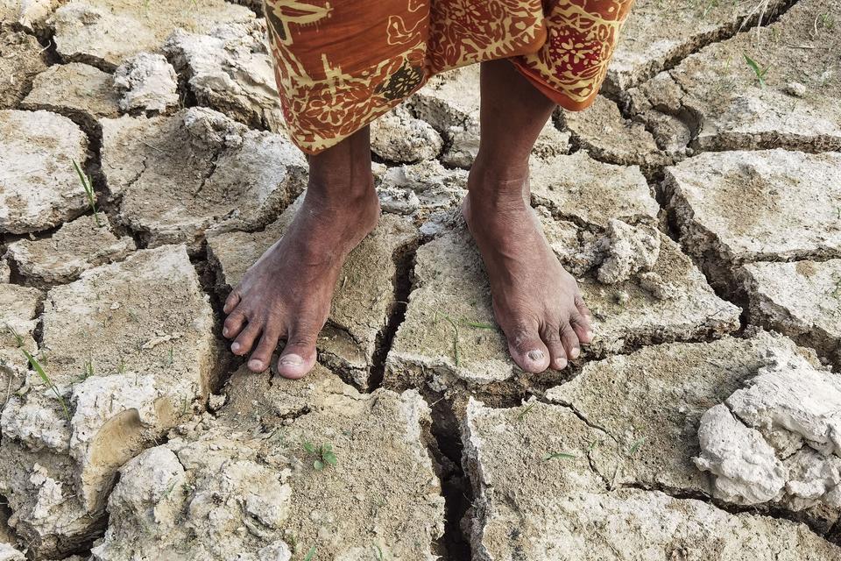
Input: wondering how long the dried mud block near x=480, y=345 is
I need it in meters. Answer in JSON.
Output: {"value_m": 0.339}
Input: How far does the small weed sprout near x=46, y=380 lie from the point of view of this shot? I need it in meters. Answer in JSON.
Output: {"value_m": 0.824}
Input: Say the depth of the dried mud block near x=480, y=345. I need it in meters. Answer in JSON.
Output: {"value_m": 0.898}
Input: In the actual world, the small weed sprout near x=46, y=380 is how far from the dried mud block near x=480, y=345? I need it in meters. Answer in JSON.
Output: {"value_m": 0.400}
